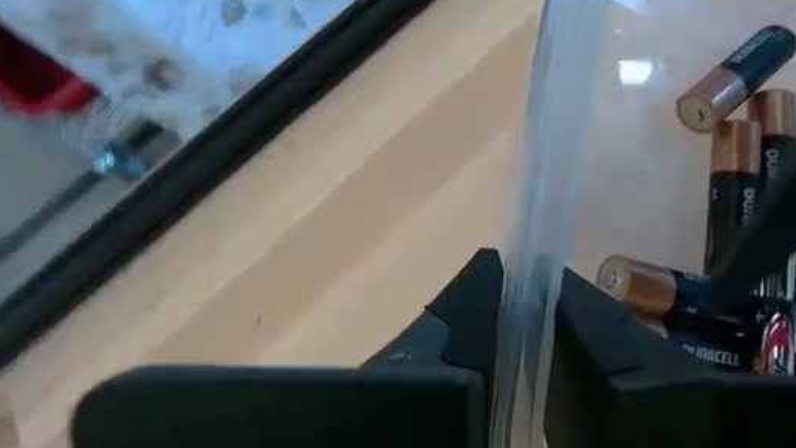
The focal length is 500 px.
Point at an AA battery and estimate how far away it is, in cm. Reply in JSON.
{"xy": [716, 96], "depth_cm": 16.3}
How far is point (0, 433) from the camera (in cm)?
24.9
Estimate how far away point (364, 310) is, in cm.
23.2
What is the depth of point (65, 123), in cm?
115.1
